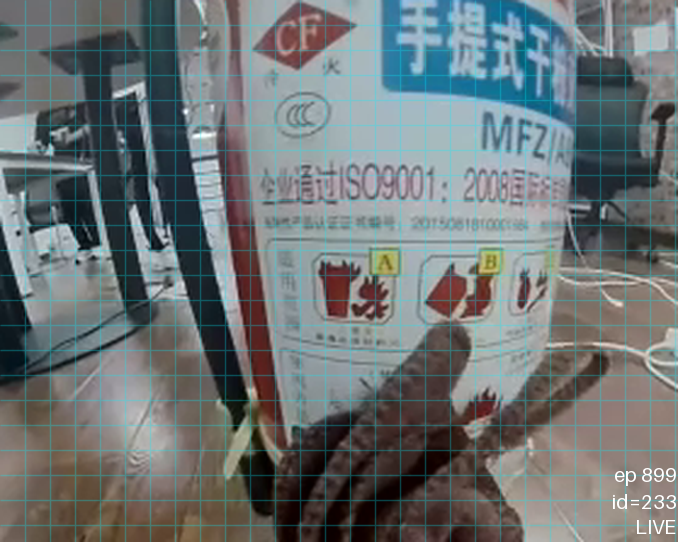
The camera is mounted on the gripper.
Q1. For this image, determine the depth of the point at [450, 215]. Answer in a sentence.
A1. The distance from the camera to the point at [450, 215] is 93 millimetres.

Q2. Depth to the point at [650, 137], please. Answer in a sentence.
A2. Along the camera's viewing axis, the point at [650, 137] is 1767 millimetres out.

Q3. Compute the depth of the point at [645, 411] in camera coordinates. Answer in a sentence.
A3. The point at [645, 411] has a depth from the camera of 343 millimetres.

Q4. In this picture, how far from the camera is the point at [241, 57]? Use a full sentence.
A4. The camera's distance to the point at [241, 57] comes out to 104 millimetres.

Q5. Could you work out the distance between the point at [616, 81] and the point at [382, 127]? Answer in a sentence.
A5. In the real scene, the point at [616, 81] and the point at [382, 127] are separated by 2348 millimetres, point to point.

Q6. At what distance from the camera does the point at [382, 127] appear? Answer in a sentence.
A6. The image puts the point at [382, 127] at a depth of 91 millimetres.

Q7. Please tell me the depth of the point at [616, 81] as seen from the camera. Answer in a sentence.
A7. Seen from the camera, the point at [616, 81] lies at a depth of 1657 millimetres.

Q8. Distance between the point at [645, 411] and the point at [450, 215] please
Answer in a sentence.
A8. distance from the point at [645, 411] to the point at [450, 215] is roughly 463 millimetres

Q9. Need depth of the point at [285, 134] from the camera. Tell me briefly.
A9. The camera depth at the point at [285, 134] is 100 millimetres.

